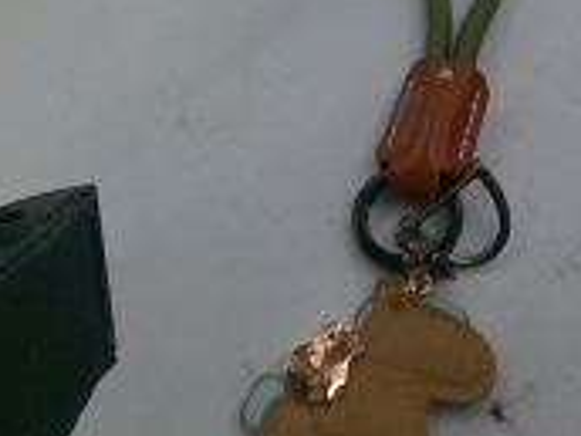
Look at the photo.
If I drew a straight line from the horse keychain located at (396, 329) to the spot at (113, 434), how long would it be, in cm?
6.7 cm
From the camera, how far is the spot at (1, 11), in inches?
8.8 in
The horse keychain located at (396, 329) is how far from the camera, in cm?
17.0 cm
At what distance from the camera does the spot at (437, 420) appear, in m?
0.166 m
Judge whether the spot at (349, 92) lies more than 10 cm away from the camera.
yes
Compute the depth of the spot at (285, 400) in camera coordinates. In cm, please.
16.6 cm
